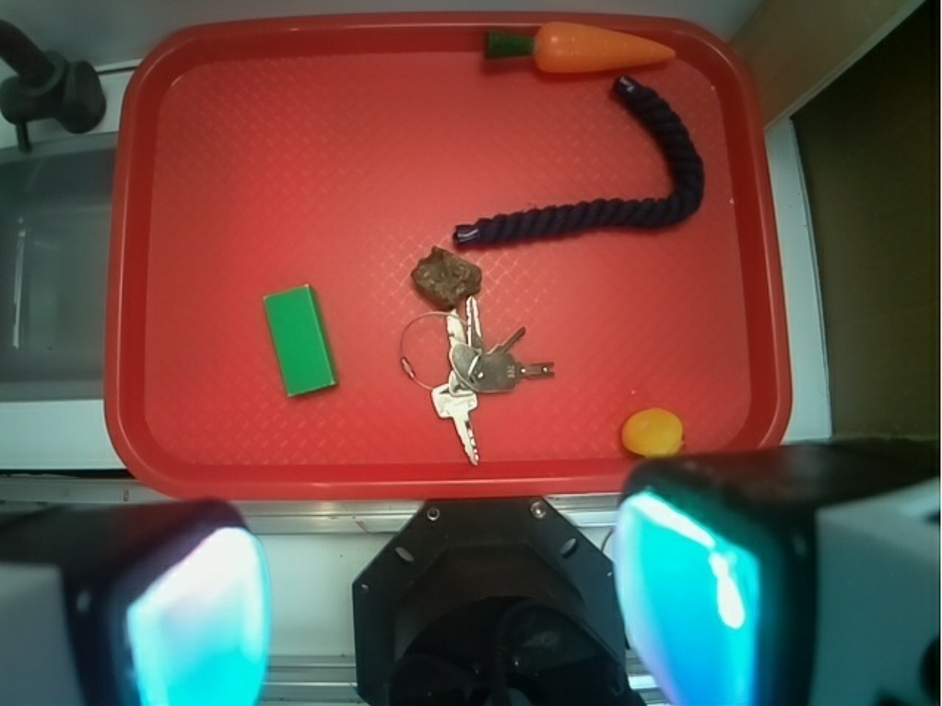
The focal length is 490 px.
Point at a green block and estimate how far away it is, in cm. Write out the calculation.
Pixel: (299, 340)
Edge pixels: (287, 289), (313, 392)
Apparent size = √((313 − 287)² + (392 − 289)²) = 106 px
Physical size ≈ 6.6 cm
Depth = focal length × physical size ÷ apparent size = 490 × 6.6 ÷ 106 = 30.5 cm
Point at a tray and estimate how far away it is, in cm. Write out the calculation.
Pixel: (221, 162)
Edge pixels: (110, 260), (777, 253)
Apparent size = √((777 − 110)² + (260 − 253)²) = 667 px
Physical size ≈ 42.3 cm
Depth = focal length × physical size ÷ apparent size = 490 × 42.3 ÷ 667 = 31.1 cm
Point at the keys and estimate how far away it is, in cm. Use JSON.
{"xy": [476, 371], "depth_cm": 30.0}
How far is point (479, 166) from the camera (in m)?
0.314
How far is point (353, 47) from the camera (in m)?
0.315
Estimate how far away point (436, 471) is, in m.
0.291
